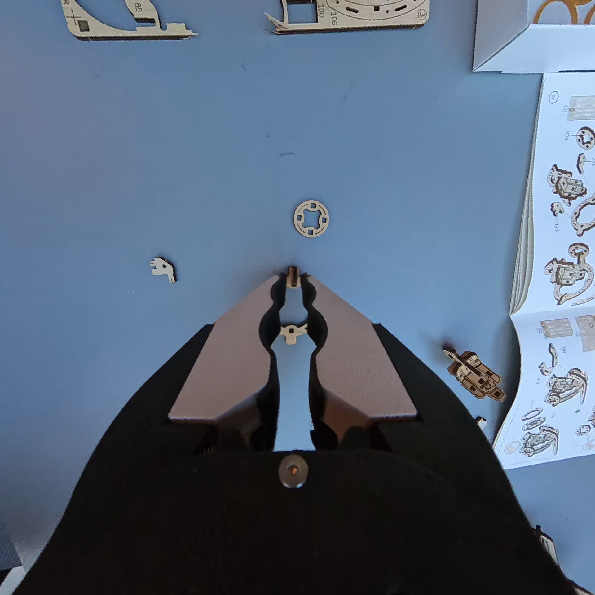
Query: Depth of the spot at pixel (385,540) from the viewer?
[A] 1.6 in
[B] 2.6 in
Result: [A] 1.6 in
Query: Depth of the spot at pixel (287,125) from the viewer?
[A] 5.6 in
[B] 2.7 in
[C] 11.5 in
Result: [A] 5.6 in
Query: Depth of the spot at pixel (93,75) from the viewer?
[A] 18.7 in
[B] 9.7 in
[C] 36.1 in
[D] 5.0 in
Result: [D] 5.0 in
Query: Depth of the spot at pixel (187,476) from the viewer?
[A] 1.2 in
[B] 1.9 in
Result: [B] 1.9 in
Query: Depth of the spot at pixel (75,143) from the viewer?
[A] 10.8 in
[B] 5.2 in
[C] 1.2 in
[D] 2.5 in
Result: [B] 5.2 in
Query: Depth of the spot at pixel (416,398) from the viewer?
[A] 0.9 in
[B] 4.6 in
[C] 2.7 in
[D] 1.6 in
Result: [C] 2.7 in
